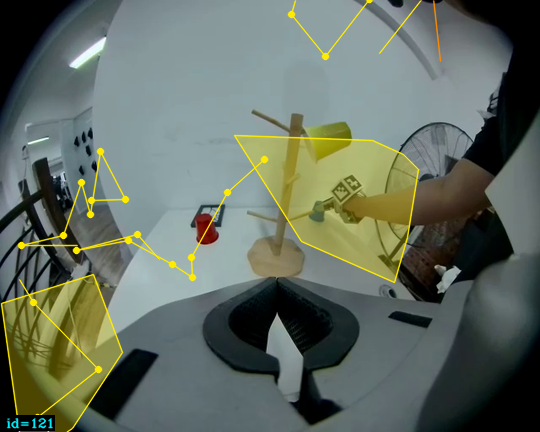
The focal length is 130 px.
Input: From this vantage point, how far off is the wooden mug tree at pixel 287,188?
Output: It's about 9.7 in away.
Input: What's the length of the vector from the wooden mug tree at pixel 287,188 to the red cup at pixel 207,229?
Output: Just about 10.4 in.
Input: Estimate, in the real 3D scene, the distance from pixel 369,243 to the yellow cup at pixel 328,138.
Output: Straight line: 50.3 in.
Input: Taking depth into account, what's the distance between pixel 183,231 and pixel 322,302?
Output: About 19.0 in apart.
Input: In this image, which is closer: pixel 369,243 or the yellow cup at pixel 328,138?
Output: The yellow cup at pixel 328,138 sits closer.
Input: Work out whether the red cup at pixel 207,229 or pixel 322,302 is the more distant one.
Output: My answer is the red cup at pixel 207,229.
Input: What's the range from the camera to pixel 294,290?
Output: I'd estimate 3.3 in.
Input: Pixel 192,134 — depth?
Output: Somewhere near 15.3 in.
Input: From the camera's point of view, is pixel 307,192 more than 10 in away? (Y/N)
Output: Y
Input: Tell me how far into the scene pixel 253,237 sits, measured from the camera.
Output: The camera is 16.6 in from pixel 253,237.
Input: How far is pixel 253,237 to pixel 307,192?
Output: Just about 14.4 in.
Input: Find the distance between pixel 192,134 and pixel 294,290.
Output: It comes to 22.4 in.
